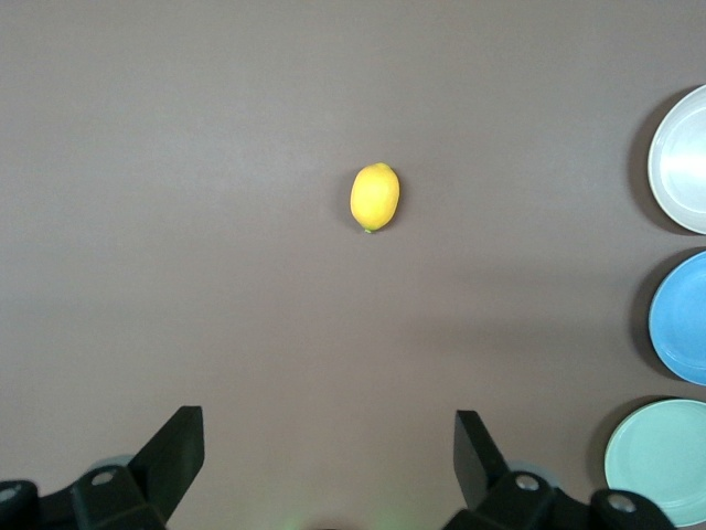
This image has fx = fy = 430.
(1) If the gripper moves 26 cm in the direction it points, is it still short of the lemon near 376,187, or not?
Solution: yes
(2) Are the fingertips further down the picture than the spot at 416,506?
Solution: no
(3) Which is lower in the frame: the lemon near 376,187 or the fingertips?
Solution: the fingertips
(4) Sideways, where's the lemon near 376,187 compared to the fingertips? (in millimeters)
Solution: 35 right
